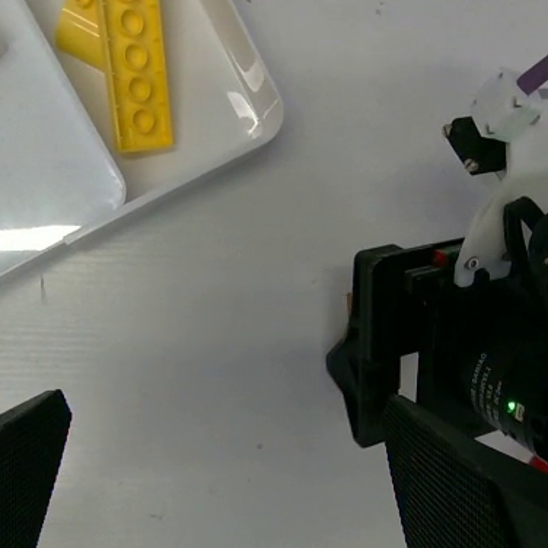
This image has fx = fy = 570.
Input: Pulling the yellow lego plate at (128, 3) toward the side edge of the photo it's farthest from: left or right?
Output: right
Input: Panning which way, right or left, would be sensible if you want the yellow lego plate at (128, 3) centred in the shot?
Output: left
